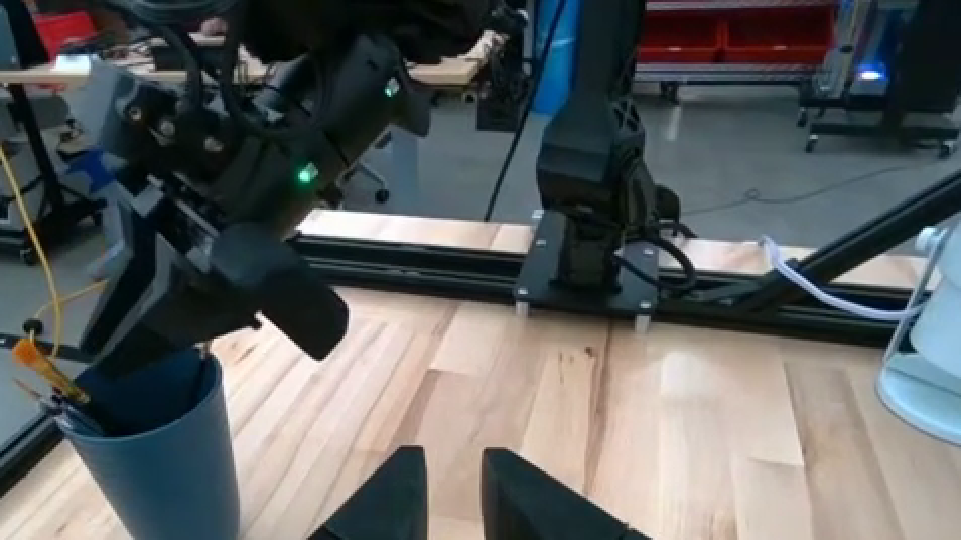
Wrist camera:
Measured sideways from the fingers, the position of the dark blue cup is 5.2 in left.
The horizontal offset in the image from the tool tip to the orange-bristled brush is 7.3 in left.
